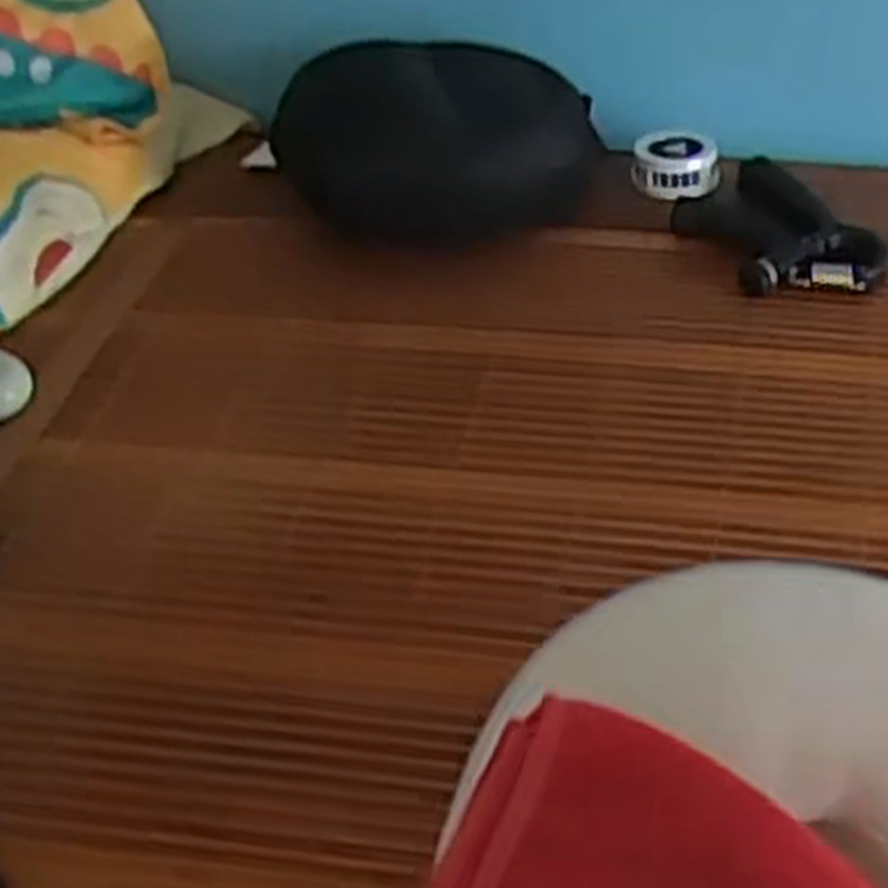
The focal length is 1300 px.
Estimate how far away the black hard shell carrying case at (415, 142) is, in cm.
90.1
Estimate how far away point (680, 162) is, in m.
0.910
